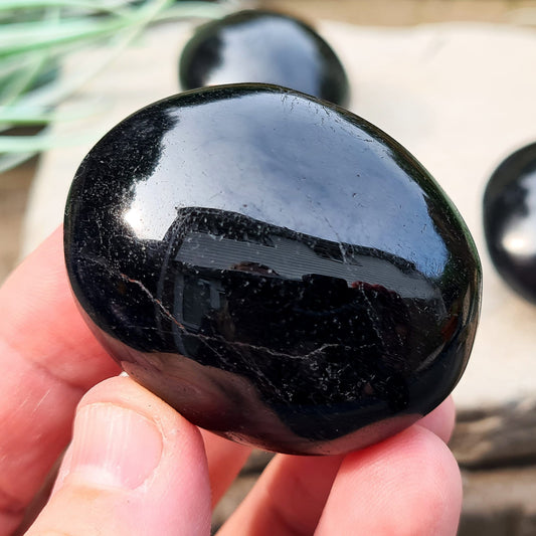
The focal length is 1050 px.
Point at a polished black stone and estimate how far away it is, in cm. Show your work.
Position in the image: (273, 269)
Edge pixels: (79, 169), (463, 368)
Apparent span = √((463 - 79)² + (368 - 169)²) = 433 px
Actual span ≈ 5.8 cm
Depth = focal length · actual span / apparent span = 1050 · 5.8 / 433 = 14.1 cm
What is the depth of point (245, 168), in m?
0.141
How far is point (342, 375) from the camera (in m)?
0.140
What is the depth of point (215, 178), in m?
0.140
